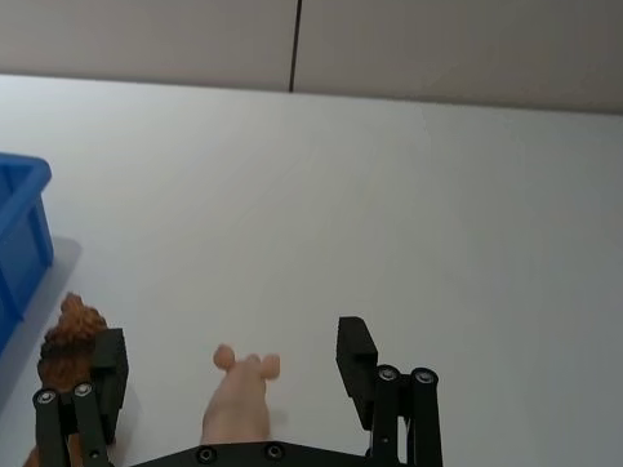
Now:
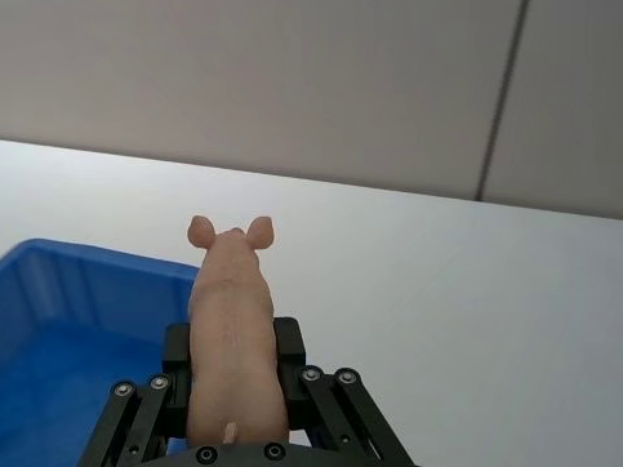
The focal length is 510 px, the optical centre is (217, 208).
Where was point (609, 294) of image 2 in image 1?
[387, 159]
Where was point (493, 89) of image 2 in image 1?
out of view
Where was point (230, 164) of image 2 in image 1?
[52, 73]
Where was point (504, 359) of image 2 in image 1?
[299, 217]
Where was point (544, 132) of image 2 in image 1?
[339, 22]
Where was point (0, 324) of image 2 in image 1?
out of view
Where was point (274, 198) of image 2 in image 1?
[97, 101]
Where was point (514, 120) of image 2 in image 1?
[312, 11]
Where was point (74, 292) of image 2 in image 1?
out of view
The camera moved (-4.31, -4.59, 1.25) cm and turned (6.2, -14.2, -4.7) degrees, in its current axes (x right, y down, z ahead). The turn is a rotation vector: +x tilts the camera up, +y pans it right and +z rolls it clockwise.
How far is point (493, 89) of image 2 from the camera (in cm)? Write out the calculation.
Match in image 1: out of view, so can't triangulate
Estimated depth ≈ 45.0 cm
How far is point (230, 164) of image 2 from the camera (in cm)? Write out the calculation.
Match in image 1: (52, 73)
Lens distortion: small
With the camera's turn undone = (52, 73) rotated by (-6.2, 14.2, 4.7) degrees = (194, 128)
Disparity in x = 194 - 230 = -36 px
Pixels from centre = 194 - 217 = -23 px
Depth = (focal length * move right - pixels from centre * move ahead) / disparity = (510 * (-4.31) - (-23) * 1.25) / (-36) = (-2198.1 - (-28.75)) / (-36) = -2169.35 / (-36) = 60.3 cm
